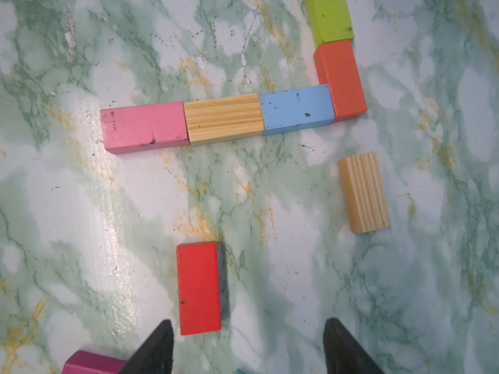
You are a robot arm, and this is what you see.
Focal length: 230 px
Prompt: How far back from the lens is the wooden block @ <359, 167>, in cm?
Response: Roughly 20 centimetres.

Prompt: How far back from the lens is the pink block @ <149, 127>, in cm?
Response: Roughly 18 centimetres.

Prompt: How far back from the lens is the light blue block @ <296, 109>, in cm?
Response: Roughly 19 centimetres.

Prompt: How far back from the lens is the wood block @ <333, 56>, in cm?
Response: Roughly 20 centimetres.

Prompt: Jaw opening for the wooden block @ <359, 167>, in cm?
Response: Looks like 3 centimetres.

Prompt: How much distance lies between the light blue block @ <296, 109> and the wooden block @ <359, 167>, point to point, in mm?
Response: My estimate is 71 millimetres.

